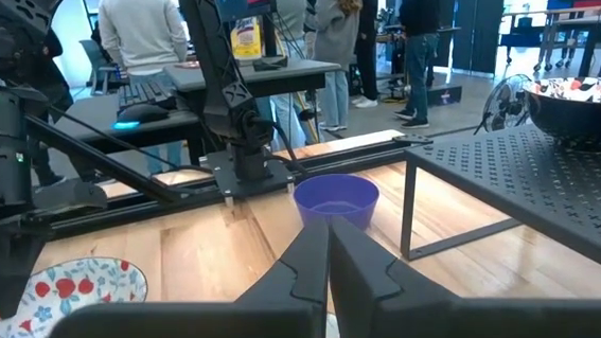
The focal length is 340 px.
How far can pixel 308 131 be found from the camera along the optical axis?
1.39m

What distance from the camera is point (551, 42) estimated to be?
319.4 centimetres

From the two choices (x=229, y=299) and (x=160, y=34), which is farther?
(x=160, y=34)

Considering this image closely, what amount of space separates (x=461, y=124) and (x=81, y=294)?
3479mm

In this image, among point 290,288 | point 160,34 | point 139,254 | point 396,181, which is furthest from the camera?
point 160,34

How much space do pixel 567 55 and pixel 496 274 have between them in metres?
3.96

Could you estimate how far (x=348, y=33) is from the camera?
10.938 feet

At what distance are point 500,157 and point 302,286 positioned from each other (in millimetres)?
327

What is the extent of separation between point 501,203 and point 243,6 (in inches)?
37.26

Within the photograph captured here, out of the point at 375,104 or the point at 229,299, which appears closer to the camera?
the point at 229,299

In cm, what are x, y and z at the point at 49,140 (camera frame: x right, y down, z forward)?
(-33.4, -3.8, 45.1)

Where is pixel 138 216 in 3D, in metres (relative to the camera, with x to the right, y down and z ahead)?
(-0.251, 0.074, 0.528)

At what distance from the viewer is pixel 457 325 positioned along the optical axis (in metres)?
0.04

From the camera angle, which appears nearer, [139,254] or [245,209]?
[139,254]

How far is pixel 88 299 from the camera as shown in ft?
1.09

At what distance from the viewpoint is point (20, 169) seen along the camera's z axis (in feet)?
1.01

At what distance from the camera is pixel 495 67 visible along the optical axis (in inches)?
166.63

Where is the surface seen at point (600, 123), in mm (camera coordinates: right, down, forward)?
(257, -39, 297)

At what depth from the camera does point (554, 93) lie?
360 millimetres

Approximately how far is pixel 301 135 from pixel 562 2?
3086 millimetres

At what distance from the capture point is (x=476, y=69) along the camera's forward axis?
173.31 inches

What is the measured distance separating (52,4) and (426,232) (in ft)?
1.62

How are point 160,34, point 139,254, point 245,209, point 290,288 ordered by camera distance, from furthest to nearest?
point 160,34, point 245,209, point 139,254, point 290,288
